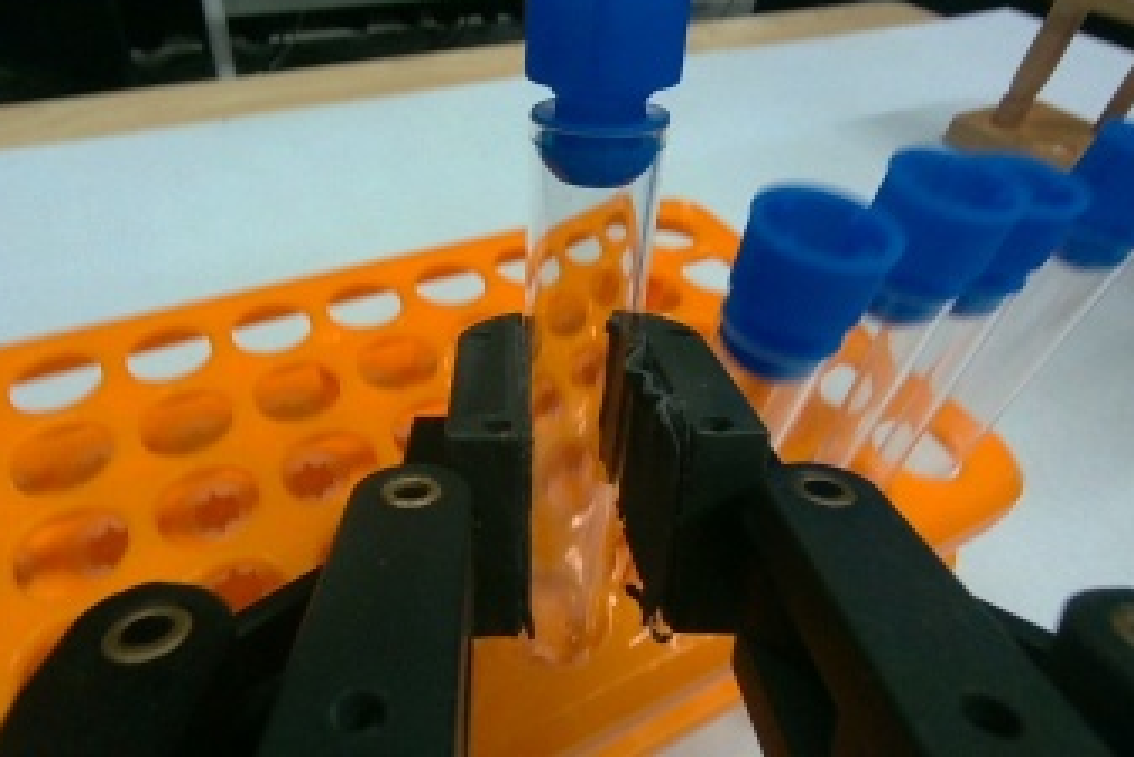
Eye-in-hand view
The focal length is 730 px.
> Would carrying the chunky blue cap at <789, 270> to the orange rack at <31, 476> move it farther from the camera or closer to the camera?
farther
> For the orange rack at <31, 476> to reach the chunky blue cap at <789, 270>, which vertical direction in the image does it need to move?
up
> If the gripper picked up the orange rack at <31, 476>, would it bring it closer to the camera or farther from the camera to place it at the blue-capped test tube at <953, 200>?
closer
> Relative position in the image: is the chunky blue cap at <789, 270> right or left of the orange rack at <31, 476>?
right
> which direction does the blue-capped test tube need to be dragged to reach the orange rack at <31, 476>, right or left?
left
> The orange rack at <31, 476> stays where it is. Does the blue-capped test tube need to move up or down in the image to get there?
down
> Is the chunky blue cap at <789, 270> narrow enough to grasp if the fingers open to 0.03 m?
yes
